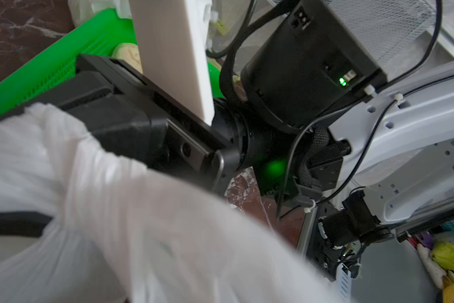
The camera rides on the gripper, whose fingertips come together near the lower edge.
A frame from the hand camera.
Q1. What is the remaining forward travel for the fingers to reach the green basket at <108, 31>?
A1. 14.9 inches

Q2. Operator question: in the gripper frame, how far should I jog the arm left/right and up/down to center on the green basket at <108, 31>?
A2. 6.3 inches left, then 3.6 inches up

